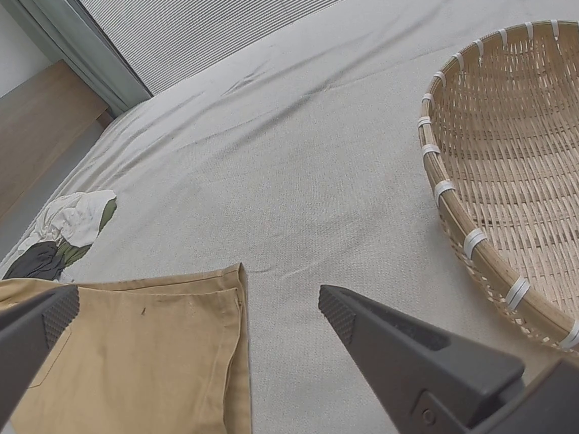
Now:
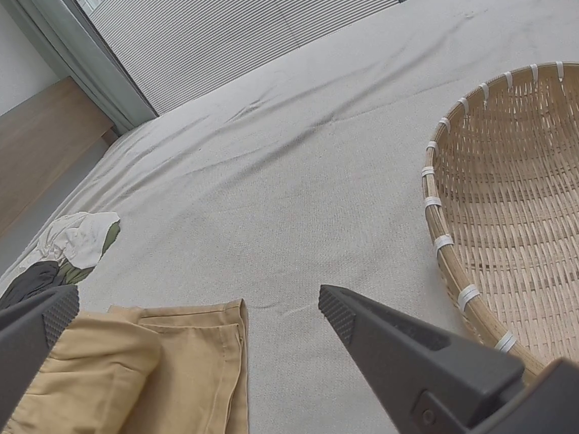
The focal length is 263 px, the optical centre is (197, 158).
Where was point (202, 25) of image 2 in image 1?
[194, 2]
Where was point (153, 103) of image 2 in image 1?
[147, 84]
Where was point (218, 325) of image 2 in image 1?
[217, 290]
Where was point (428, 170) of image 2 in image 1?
[425, 120]
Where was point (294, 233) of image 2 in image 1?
[290, 197]
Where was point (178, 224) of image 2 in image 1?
[174, 196]
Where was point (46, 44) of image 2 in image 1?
[37, 28]
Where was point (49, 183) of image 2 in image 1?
[45, 167]
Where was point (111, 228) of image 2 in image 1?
[108, 205]
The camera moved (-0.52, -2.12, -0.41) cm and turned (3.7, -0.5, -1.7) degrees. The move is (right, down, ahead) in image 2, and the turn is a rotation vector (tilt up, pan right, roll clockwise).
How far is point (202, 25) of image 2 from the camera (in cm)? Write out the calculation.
Same point in image 1: (194, 2)
Lens distortion: too large to triangulate
Estimated depth ≈ 116.5 cm
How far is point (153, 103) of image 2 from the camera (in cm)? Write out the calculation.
Same point in image 1: (147, 84)
Lens distortion: small
Without the rotation = (147, 84) rotated by (-3.7, 0.5, 1.7) degrees = (152, 101)
Parallax in y = 101 - 103 = -2 px, too small to triangulate
Estimated depth ≈ 148.6 cm
